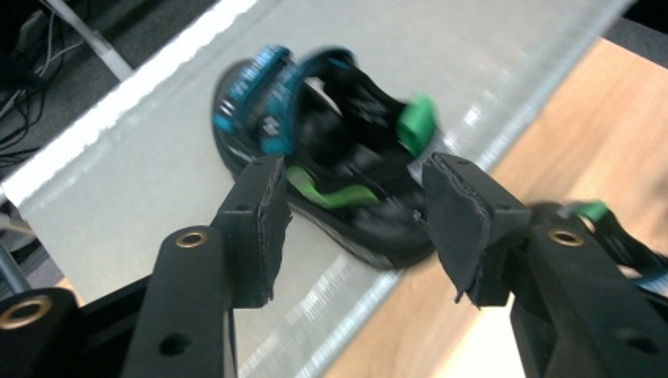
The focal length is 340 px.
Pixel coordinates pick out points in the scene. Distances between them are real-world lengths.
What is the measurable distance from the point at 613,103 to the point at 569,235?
1.573ft

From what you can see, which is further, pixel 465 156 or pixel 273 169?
pixel 465 156

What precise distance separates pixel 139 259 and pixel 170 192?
0.049 m

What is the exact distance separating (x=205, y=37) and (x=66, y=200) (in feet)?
0.564

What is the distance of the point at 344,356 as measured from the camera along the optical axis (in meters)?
0.362

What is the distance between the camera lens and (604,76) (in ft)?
1.447

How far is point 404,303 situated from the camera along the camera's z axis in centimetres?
37.4

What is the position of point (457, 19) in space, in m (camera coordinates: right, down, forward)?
(0.097, -0.134, 0.268)

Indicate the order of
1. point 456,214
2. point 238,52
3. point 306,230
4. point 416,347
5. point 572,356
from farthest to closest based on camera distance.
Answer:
point 416,347
point 238,52
point 306,230
point 456,214
point 572,356

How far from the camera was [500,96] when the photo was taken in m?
0.239

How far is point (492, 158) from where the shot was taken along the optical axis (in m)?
0.223

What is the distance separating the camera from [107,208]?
24.9cm

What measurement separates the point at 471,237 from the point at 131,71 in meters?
1.598

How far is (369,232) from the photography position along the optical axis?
0.620ft

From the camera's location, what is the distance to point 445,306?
368mm

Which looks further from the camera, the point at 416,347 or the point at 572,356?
the point at 416,347

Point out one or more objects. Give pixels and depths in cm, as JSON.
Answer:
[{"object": "blurred sandal", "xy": [331, 181], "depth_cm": 18.9}]

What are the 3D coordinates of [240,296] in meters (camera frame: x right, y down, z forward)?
(-0.023, 0.026, 0.083)
